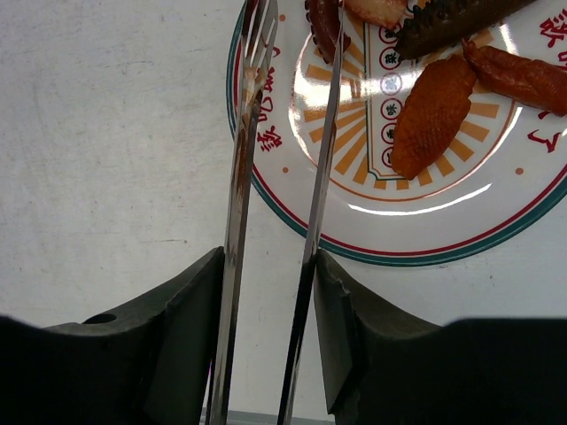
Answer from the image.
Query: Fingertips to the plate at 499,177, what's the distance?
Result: 14.0 cm from the fingertips.
